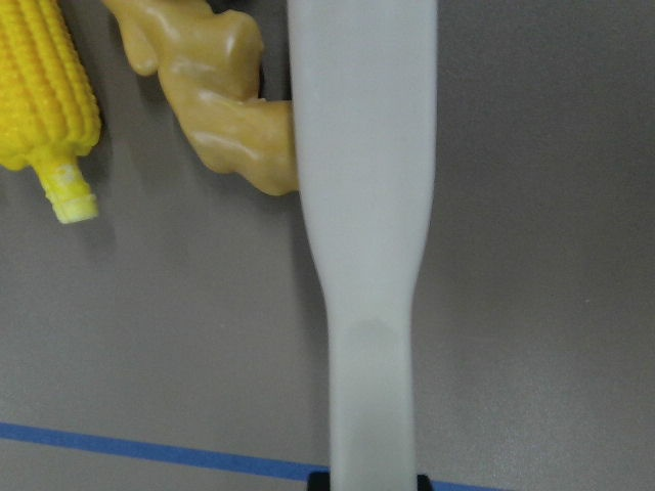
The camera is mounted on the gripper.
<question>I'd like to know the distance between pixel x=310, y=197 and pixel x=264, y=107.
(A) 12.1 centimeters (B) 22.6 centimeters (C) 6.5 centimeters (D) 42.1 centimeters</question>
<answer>(C)</answer>
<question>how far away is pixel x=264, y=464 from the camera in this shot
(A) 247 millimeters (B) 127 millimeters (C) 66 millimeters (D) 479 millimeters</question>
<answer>(A)</answer>
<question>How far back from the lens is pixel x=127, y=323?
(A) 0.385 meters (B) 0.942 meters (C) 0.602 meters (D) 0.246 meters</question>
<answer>(D)</answer>
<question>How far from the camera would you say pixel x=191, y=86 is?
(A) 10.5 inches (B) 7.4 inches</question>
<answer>(B)</answer>
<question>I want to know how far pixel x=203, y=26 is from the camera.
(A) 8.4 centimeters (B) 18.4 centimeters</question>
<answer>(B)</answer>
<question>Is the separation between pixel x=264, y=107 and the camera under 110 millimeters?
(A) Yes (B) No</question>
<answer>(B)</answer>
